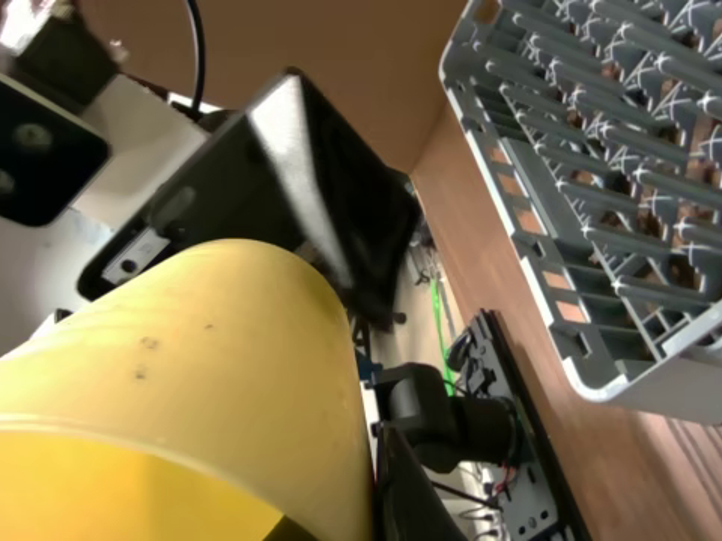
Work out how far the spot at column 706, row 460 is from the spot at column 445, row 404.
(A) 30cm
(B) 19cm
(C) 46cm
B

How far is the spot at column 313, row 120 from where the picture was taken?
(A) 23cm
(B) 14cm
B

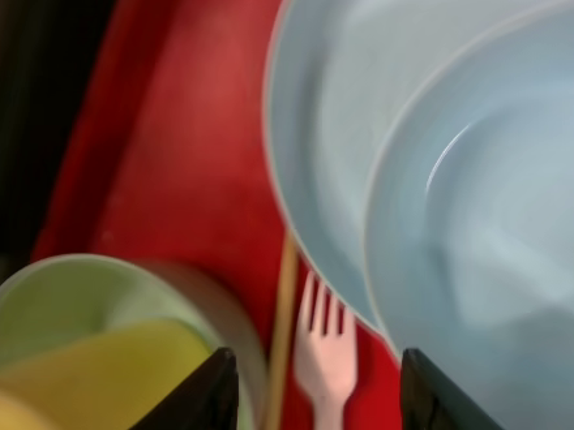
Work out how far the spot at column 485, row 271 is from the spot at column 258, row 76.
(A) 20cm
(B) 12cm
B

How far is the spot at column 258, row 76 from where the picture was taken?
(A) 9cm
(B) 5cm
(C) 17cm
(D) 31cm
C

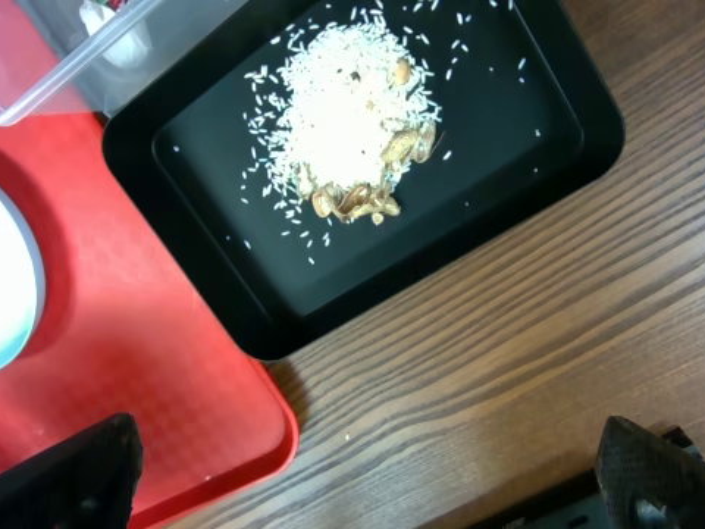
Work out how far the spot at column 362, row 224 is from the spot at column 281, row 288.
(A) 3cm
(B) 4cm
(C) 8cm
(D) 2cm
C

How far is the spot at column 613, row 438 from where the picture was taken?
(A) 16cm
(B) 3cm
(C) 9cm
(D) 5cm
C

